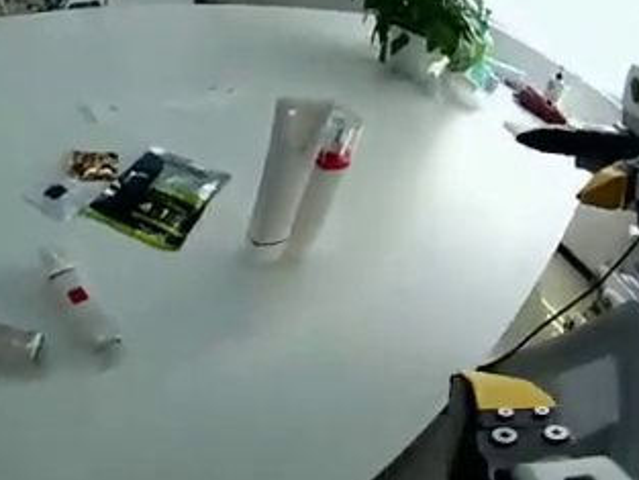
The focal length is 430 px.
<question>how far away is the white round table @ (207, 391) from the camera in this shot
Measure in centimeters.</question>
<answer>33.0cm</answer>
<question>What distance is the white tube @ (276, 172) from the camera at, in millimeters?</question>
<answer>372mm</answer>
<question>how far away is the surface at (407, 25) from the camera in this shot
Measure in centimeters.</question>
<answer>102.1cm</answer>
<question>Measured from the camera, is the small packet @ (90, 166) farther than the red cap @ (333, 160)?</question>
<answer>yes</answer>
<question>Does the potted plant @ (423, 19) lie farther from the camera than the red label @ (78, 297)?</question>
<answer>yes</answer>
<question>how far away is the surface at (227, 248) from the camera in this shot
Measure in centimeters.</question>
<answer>45.2cm</answer>
